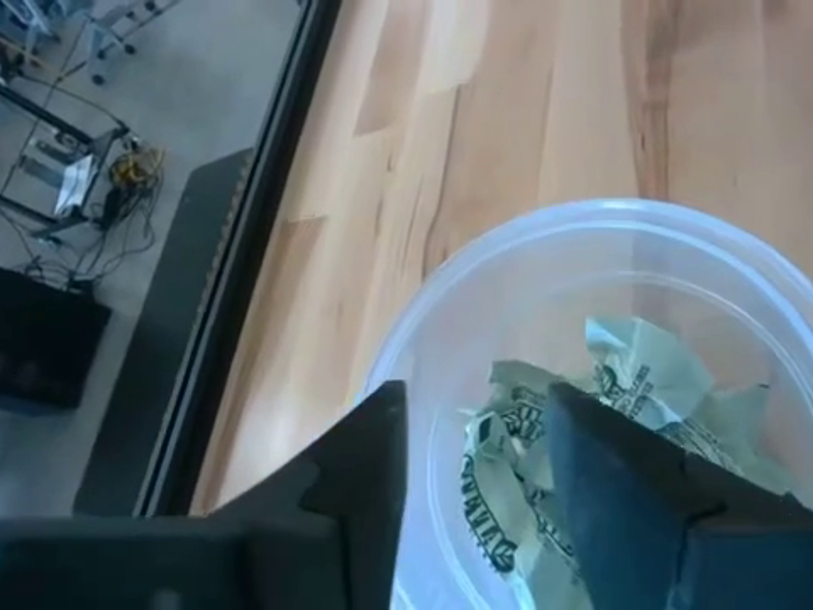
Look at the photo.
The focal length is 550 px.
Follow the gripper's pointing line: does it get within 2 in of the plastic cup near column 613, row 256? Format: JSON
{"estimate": true}
